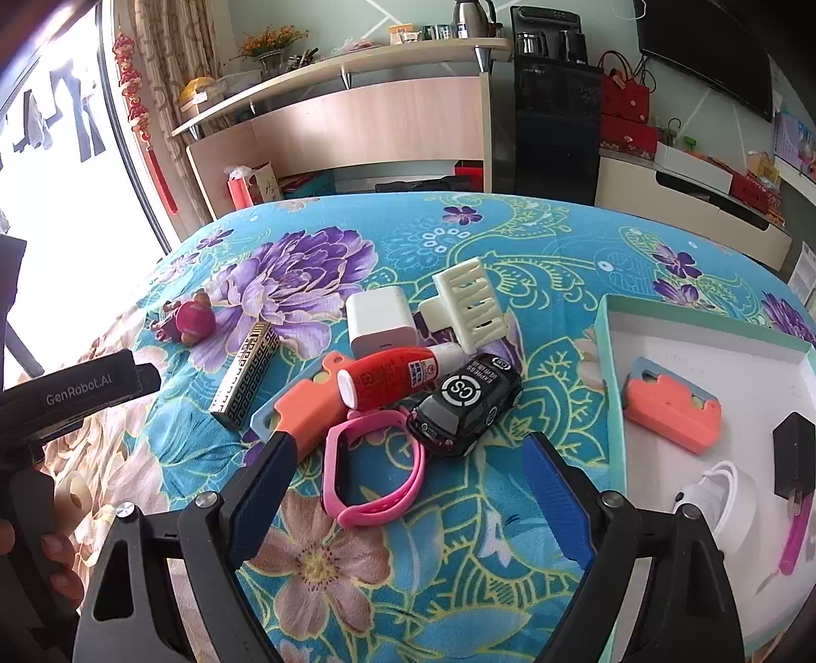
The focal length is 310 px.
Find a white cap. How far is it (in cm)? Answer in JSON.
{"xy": [447, 357], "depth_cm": 17.9}
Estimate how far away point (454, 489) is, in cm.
14.0
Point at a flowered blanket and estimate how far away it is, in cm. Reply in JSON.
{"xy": [357, 587], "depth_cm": 11.1}
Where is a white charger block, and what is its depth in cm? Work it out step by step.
Location: (380, 322)
Edges: (347, 327), (411, 313)
Size in pixels = sqrt((411 - 347)**2 + (327 - 313)**2) = 66 px
Actual size ~ 4.1 cm
Distance from the camera = focal length * actual size / size in pixels = 310 * 4.1 / 66 = 19.3 cm
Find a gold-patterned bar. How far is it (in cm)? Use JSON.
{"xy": [248, 375], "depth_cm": 18.6}
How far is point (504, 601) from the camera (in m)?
0.098
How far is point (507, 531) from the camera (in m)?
0.121
